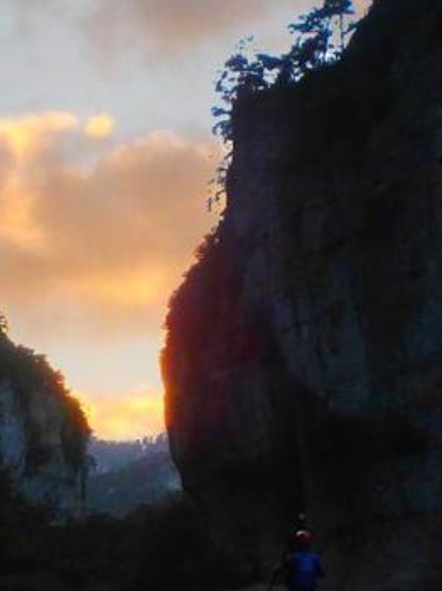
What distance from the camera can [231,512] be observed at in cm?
7684

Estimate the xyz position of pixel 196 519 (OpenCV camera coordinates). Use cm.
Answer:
(-129, 1212, 7537)

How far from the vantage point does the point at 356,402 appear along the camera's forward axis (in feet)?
197

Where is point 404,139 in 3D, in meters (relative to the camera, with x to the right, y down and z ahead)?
(7.34, -6.21, 58.07)

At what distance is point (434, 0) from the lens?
59220 millimetres

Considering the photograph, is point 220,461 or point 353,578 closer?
point 353,578

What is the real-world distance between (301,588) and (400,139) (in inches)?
1580

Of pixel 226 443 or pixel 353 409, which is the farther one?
pixel 226 443

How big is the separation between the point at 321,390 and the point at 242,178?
51.2 feet

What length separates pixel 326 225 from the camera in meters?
62.8

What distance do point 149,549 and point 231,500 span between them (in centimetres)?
715

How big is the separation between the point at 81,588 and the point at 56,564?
3.97 feet

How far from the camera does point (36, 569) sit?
42.9 meters

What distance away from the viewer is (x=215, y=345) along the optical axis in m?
77.7

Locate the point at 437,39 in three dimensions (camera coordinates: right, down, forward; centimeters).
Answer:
(851, -1000, 5749)

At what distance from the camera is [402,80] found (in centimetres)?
5941

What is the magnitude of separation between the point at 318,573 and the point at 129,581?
48.3 meters

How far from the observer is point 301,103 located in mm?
67932

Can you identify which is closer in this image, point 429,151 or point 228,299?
point 429,151

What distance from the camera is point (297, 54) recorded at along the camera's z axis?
78.6m

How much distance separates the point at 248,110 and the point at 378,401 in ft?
70.6
